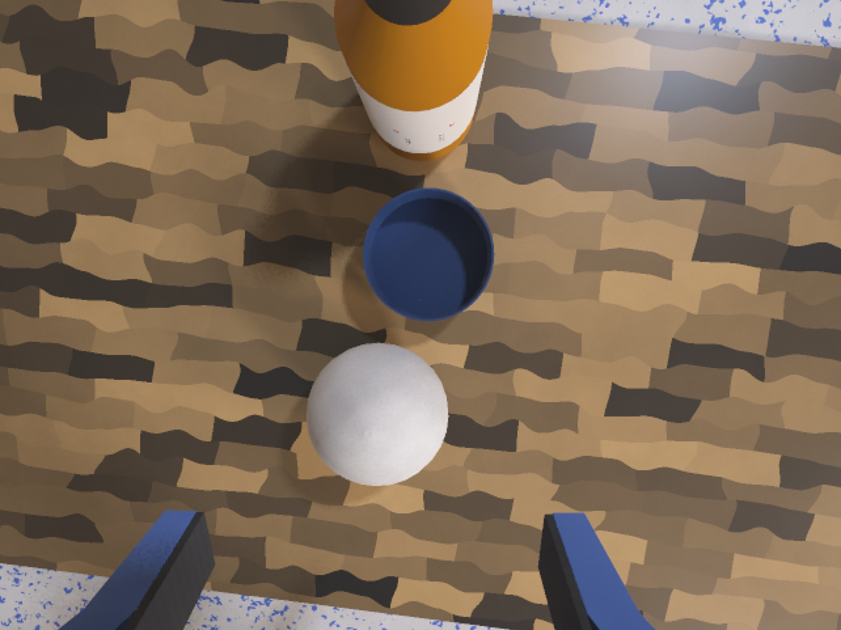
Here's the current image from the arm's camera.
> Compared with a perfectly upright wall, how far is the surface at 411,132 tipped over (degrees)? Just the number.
0
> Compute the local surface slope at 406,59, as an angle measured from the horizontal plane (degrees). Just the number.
61
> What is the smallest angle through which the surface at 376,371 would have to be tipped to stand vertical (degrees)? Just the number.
42
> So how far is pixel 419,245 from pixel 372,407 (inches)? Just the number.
4
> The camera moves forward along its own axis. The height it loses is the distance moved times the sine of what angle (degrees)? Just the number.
86
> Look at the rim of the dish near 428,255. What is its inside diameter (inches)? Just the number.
2
